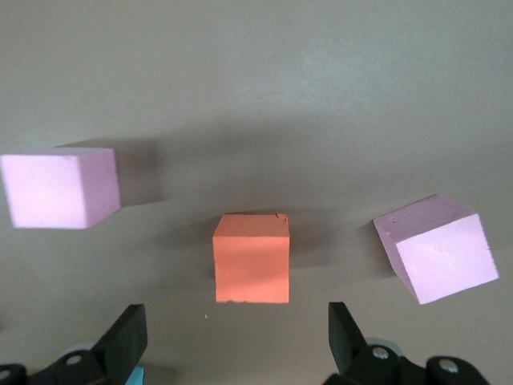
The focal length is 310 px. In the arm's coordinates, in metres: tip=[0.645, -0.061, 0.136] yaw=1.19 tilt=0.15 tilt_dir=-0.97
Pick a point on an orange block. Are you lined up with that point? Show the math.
Orange block: pixel (250, 242)
Where the gripper would land: (252, 243)
Offset right in the picture ≈ -0.001 m
Offset up in the picture ≈ 0.001 m
Picture right, in the arm's axes = (cos(yaw), sin(yaw)) = (cos(1.19), sin(1.19)) = (0.372, 0.928)
Picture up, in the arm's axes = (-sin(yaw), cos(yaw)) = (-0.928, 0.372)
Move = offset right × picture right + offset up × picture up = -0.001 × (0.372, 0.928) + 0.001 × (-0.928, 0.372) = (-0.001, -0.001) m
Target = tip + move = (0.645, -0.061) + (-0.001, -0.001) = (0.644, -0.062) m
Length of the move = √((-0.001)² + (-0.001)²) = 0.001 m
Lined up (within 0.02 m)? 0.001 < 0.02, so yes
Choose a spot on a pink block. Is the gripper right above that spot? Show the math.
Pink block: pixel (59, 188)
Where the gripper would land: (252, 243)
Offset right in the picture ≈ -0.152 m
Offset up in the picture ≈ 0.046 m
Picture right, in the arm's axes = (cos(yaw), sin(yaw)) = (cos(1.19), sin(1.19)) = (0.372, 0.928)
Picture up, in the arm's axes = (-sin(yaw), cos(yaw)) = (-0.928, 0.372)
Move = offset right × picture right + offset up × picture up = -0.152 × (0.372, 0.928) + 0.046 × (-0.928, 0.372) = (-0.099, -0.124) m
Target = tip + move = (0.645, -0.061) + (-0.099, -0.124) = (0.546, -0.185) m
Length of the move = √((-0.099)² + (-0.124)²) = 0.159 m
Lined up (within 0.02 m)? 0.159 ≥ 0.02, so no
